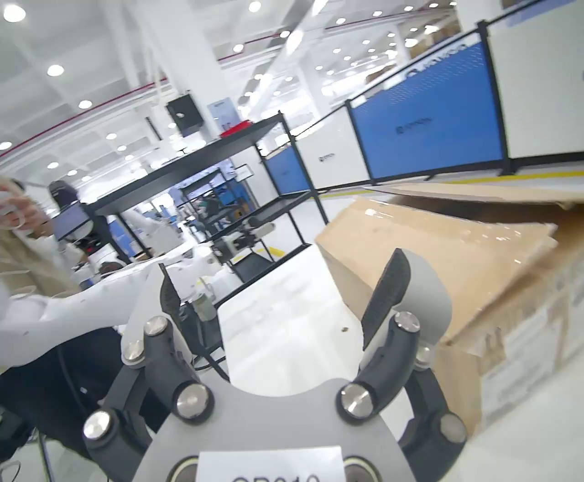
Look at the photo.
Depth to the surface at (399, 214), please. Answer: 29.2 cm.
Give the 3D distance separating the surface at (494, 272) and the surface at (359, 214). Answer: 20.6 cm.
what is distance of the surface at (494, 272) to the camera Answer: 16.8 cm.
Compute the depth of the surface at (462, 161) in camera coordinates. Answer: 204.6 cm.
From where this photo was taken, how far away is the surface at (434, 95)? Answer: 192.4 cm.
